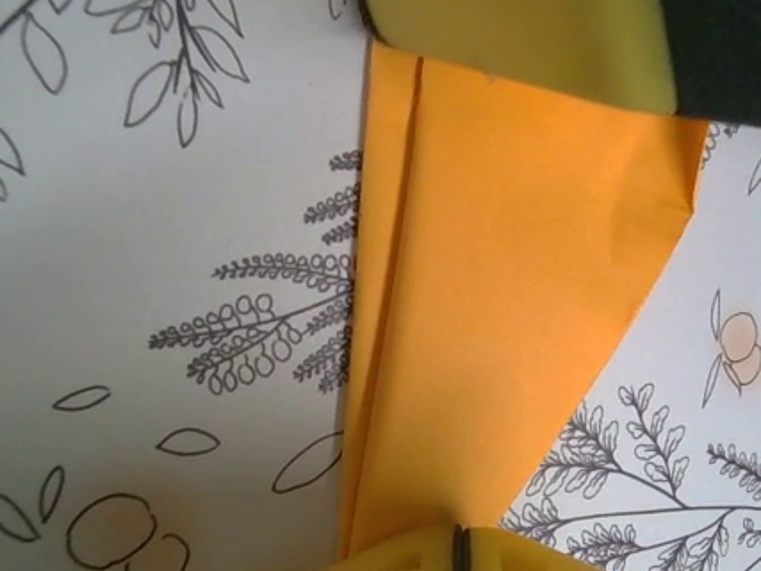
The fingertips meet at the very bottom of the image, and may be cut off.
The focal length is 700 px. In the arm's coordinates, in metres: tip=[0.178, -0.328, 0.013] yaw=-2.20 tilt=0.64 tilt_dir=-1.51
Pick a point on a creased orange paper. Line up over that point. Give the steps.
Creased orange paper: pixel (524, 209)
Going straight down, the gripper lands at: (450, 555)
Error right in the image ≈ 0.009 m
Error up in the image ≈ 0.047 m
Image right, in the arm's axes = (cos(yaw), sin(yaw)) = (cos(-2.20), sin(-2.20)) = (-0.589, -0.808)
Image up, in the arm's axes = (-sin(yaw), cos(yaw)) = (0.808, -0.589)
Move = error right · image right + error up · image up = 0.009 · (-0.589, -0.808) + 0.047 · (0.808, -0.589) = (0.033, -0.035) m
New position = tip + move = (0.178, -0.328) + (0.033, -0.035) = (0.211, -0.363) m
Length of the move = √(0.033² + (-0.035)²) = 0.048 m
Lined up before the move (within 0.02 m)? 0.048 ≥ 0.02, so no
